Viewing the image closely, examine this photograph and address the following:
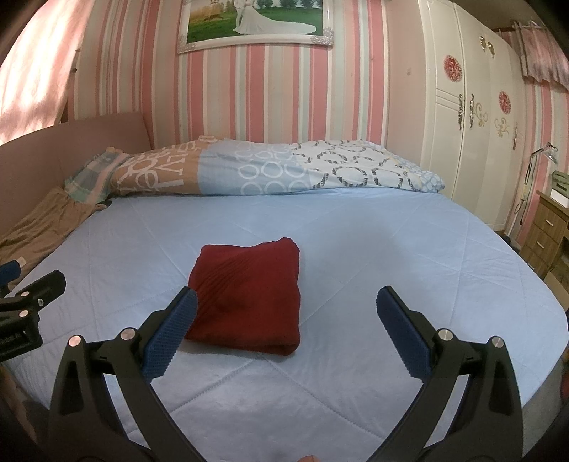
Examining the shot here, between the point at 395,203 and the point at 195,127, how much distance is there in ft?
5.569

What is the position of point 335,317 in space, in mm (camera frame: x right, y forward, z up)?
(95, 374, -167)

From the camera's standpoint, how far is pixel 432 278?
45.2cm

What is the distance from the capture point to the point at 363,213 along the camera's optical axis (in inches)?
30.63

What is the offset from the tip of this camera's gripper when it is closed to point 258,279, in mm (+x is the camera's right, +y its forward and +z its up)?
(-46, 242, -53)

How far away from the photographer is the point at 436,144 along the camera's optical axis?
1.195m

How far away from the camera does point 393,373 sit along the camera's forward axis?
258 mm

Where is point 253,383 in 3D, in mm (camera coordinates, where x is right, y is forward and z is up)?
(-44, 257, -225)

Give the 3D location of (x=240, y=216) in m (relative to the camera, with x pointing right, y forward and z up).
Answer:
(-0.153, 0.749, 0.036)

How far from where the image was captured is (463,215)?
770 millimetres

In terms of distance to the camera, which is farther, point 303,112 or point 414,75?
point 303,112

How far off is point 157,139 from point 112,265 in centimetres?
169.9

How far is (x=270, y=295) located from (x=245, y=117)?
171.2cm

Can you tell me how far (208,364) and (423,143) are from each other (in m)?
1.613

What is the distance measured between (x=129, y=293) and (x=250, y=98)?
1.716 m

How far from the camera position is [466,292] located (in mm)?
390

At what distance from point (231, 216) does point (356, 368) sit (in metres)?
0.619

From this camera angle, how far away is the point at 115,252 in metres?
0.524

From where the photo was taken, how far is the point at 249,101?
1.607 meters

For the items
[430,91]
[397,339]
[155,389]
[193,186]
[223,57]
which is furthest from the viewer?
[223,57]

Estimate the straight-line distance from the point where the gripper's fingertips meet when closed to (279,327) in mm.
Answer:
201

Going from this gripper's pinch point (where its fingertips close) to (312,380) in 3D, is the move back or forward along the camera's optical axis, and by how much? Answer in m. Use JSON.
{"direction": "forward", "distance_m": 0.133}

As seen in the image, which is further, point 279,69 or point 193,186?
point 279,69

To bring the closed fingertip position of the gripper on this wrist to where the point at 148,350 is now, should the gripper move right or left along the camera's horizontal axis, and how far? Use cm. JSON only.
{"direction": "left", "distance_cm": 5.1}

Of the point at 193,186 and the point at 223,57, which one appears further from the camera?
the point at 223,57

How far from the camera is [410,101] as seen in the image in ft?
4.116

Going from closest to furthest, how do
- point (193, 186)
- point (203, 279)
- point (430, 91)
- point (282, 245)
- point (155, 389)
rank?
point (155, 389) → point (203, 279) → point (282, 245) → point (193, 186) → point (430, 91)
